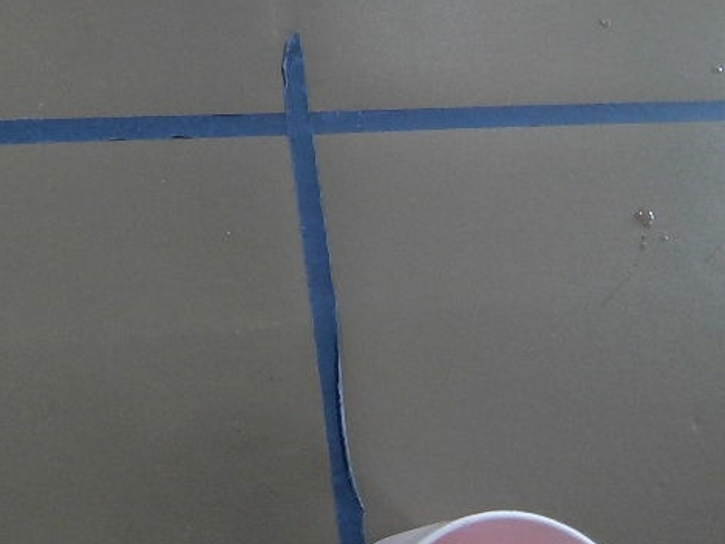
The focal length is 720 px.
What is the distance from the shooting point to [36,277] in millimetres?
245

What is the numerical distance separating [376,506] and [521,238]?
0.392 ft

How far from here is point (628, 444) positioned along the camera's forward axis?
281 mm

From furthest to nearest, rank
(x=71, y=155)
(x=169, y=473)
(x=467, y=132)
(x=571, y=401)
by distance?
(x=467, y=132)
(x=571, y=401)
(x=71, y=155)
(x=169, y=473)

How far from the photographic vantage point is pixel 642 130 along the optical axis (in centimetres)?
32.3

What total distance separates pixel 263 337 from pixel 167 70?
11.3cm

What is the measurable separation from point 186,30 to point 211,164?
5.9cm

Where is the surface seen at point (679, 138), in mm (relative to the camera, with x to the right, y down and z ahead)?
(142, -60, 327)

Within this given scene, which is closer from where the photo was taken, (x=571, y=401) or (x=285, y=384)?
(x=285, y=384)

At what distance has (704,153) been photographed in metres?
0.33

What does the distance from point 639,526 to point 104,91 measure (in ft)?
0.85

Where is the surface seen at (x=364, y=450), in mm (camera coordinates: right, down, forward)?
(0, 63, 256)

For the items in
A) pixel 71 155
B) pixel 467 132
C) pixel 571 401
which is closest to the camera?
pixel 71 155

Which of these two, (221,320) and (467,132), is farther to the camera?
(467,132)

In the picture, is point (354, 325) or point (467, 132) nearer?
point (354, 325)

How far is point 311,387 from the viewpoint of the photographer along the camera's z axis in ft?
0.85

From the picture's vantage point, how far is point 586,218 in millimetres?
304

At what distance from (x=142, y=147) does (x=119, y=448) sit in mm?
110

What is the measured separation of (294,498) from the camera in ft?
0.81

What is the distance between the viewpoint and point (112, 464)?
23.6 centimetres

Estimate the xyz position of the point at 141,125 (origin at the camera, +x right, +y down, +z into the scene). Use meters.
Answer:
(-0.084, -0.056, 0.269)

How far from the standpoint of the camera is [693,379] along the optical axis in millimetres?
295

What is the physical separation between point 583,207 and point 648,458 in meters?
0.10
